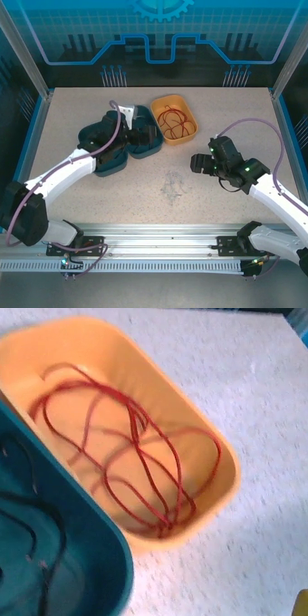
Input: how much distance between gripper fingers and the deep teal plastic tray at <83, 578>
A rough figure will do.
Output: About 0.21 m
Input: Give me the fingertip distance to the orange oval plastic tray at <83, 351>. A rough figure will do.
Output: About 0.36 m
